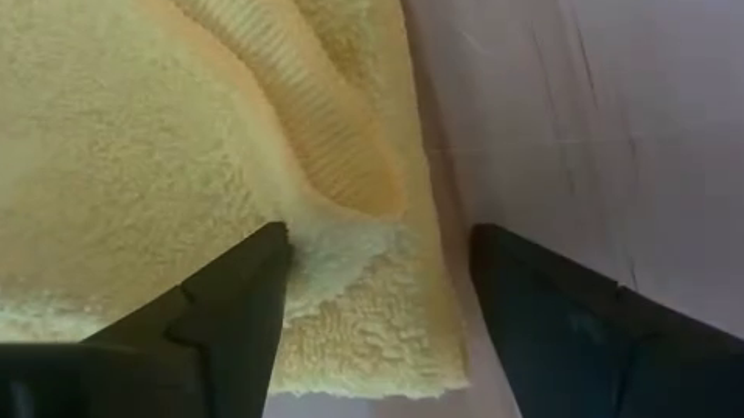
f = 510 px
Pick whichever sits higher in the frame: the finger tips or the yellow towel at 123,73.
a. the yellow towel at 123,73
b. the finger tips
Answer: a
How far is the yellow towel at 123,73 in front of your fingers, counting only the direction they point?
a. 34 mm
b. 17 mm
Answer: b
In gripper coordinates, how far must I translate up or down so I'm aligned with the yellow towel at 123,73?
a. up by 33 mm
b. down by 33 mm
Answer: a
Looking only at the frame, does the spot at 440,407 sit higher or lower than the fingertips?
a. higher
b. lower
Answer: b
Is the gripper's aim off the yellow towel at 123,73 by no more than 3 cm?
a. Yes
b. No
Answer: b
